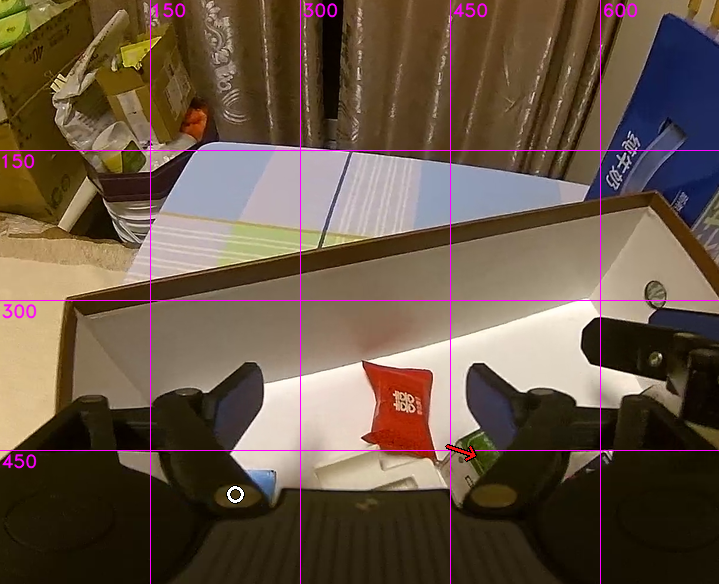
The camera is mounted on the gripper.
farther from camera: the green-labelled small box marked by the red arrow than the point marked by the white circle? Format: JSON {"estimate": true}
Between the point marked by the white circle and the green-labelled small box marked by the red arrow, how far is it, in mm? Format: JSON {"estimate_mm": 159}
